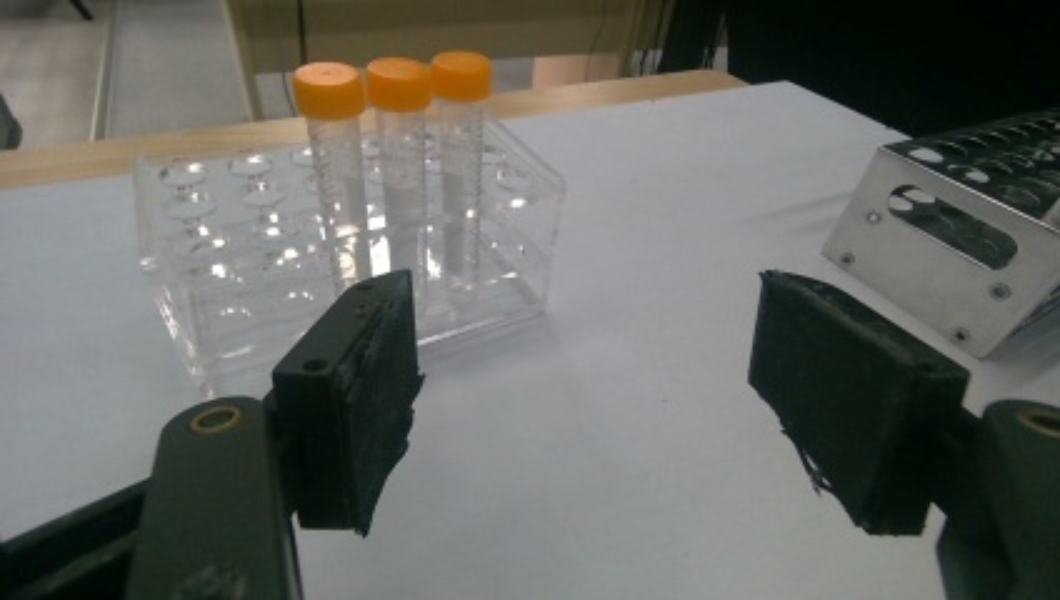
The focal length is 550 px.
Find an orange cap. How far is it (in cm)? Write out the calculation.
Pixel: (328, 88)
Edges: (296, 91), (363, 91)
Span in the image = 363 - 296 = 67 px
True span ~ 2.0 cm
Distance = focal length * true span / span in the image = 550 * 2.0 / 67 = 16.4 cm
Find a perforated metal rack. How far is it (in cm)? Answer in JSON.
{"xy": [943, 238], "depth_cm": 28.6}
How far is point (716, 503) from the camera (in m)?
0.204
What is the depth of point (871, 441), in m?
0.072
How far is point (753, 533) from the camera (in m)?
0.196
